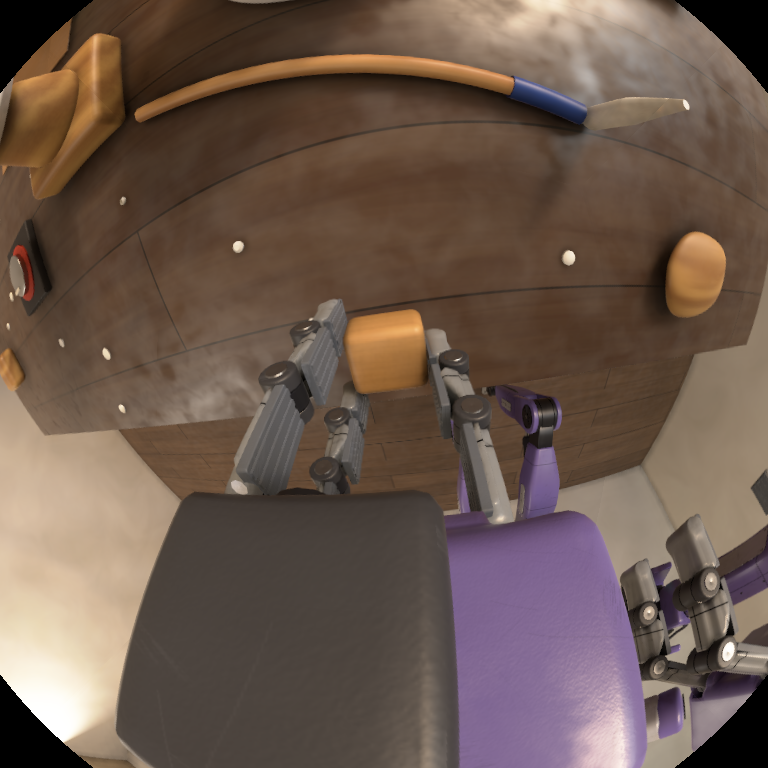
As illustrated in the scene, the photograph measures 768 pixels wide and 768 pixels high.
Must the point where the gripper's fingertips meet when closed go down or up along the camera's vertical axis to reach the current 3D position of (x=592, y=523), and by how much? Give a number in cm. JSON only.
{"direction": "down", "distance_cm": 3.1}

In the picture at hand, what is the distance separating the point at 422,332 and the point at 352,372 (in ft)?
0.136

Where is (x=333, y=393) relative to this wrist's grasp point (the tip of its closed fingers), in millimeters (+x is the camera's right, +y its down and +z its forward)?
(-54, 17, 134)

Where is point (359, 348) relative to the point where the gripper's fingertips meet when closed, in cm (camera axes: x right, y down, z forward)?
(-1.5, -1.0, -1.5)

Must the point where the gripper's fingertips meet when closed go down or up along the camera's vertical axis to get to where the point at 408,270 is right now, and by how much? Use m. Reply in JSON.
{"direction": "up", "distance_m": 0.081}

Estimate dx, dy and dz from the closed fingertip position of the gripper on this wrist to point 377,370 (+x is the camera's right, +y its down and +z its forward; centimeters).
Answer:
(-0.6, 0.1, -0.7)

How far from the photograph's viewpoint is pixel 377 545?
2.1 centimetres

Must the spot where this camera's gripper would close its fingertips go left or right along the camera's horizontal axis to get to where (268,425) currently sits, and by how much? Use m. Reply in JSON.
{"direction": "left", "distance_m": 0.035}

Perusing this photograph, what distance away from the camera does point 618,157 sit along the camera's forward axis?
0.434 ft

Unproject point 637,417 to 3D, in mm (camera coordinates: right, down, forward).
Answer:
(1587, 210, 1321)

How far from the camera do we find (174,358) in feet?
0.871

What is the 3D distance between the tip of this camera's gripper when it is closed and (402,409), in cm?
114.9

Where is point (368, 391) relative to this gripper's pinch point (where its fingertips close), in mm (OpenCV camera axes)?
(-11, 12, 1)

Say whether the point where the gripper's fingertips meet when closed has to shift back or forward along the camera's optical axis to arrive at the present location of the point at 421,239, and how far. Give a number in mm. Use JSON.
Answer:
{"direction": "forward", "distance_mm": 45}

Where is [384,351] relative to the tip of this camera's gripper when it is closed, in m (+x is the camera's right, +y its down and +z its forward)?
(-0.003, -0.008, -0.014)

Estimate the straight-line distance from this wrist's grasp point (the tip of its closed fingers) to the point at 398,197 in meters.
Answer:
0.130

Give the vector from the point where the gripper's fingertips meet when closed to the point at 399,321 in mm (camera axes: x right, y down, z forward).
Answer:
(5, -23, -14)

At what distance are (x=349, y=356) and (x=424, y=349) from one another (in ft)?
0.122

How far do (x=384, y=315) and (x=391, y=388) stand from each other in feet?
0.127

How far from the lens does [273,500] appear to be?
0.087 feet
